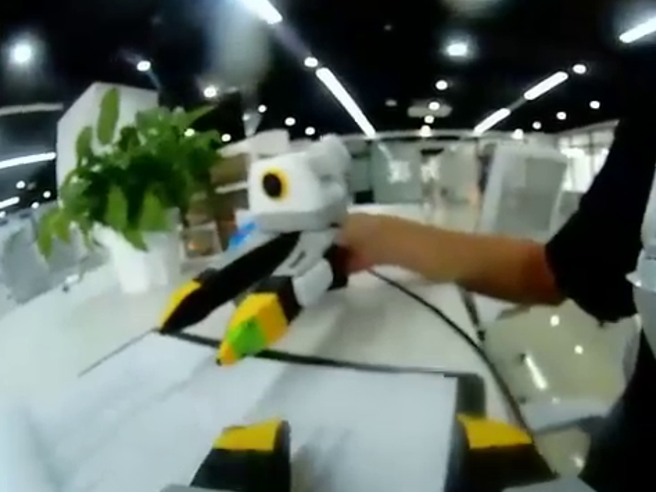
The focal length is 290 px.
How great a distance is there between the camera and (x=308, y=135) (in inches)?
196.24

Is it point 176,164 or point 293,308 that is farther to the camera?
point 176,164

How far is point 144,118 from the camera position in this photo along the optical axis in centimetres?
41.9

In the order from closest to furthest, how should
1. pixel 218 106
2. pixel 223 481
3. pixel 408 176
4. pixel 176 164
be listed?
pixel 223 481, pixel 176 164, pixel 218 106, pixel 408 176

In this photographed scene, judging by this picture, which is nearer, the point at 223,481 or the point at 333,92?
the point at 223,481

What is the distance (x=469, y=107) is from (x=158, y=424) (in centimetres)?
471.8

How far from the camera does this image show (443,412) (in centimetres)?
12.8

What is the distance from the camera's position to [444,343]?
197mm

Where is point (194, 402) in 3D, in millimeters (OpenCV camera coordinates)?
(-93, 100, 159)

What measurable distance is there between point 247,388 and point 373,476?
10.6cm

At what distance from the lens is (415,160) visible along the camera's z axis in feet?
16.08

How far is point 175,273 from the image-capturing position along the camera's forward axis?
513 millimetres

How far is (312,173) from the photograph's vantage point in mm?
241

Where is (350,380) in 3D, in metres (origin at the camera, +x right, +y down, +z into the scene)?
(0.013, 0.086, 0.171)

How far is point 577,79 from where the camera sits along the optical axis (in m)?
2.04

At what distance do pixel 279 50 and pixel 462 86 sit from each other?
2365mm

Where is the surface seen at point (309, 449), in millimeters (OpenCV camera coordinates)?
(-12, 100, 117)

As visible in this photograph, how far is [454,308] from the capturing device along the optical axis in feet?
0.82

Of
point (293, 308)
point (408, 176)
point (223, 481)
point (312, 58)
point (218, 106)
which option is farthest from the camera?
point (408, 176)

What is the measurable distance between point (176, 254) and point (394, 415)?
0.53 m

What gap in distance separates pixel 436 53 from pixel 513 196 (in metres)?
2.95

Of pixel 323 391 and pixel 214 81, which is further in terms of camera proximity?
pixel 214 81

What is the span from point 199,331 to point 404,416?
0.22 m
